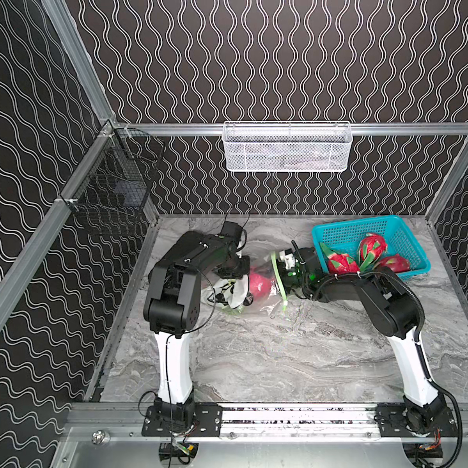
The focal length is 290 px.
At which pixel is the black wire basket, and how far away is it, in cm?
(117, 186), 92.7 cm
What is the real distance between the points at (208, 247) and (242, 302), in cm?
27.9
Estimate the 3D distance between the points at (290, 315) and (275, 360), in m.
0.15
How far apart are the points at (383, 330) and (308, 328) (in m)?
0.36
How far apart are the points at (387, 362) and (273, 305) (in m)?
0.37
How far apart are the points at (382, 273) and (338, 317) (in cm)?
36.6
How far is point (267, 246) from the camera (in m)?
1.14
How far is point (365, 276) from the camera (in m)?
0.66
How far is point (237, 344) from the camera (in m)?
0.90
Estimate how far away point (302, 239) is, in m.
1.16
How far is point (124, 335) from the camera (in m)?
0.91
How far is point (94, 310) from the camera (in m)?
0.88
